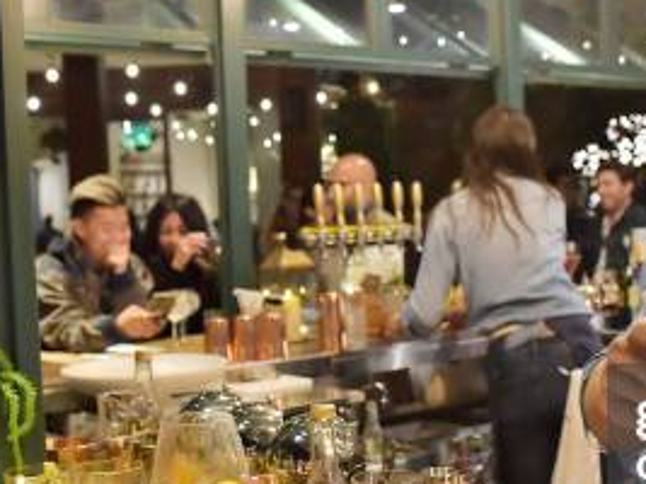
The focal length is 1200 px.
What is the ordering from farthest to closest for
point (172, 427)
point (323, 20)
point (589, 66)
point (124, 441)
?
point (589, 66)
point (323, 20)
point (124, 441)
point (172, 427)

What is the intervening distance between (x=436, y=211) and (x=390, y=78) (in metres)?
1.66

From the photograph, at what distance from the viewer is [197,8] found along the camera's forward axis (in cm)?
496

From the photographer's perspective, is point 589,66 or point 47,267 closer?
point 47,267

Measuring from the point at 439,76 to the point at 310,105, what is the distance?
650 mm

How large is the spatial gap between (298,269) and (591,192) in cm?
260

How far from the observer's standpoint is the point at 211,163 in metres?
5.12

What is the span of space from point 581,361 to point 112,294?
69.4 inches

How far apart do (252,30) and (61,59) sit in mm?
874

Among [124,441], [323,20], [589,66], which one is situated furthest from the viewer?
[589,66]

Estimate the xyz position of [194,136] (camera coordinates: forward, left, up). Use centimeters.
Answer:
(539, 55, 46)

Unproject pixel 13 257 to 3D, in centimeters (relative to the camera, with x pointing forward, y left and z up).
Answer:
(201, 49, -3)

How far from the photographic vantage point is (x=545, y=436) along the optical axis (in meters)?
4.16

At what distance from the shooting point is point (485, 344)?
14.1 ft

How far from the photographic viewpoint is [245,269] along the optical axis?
4.96m

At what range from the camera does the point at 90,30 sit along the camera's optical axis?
458cm

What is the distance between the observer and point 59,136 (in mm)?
5620

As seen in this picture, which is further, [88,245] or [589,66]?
[589,66]

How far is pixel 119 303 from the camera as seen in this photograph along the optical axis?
462cm

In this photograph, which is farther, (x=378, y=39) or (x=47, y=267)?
(x=378, y=39)

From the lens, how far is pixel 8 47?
6.54 ft

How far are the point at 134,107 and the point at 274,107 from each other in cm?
72

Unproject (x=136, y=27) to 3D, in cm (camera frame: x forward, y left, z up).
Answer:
(473, 70, 82)
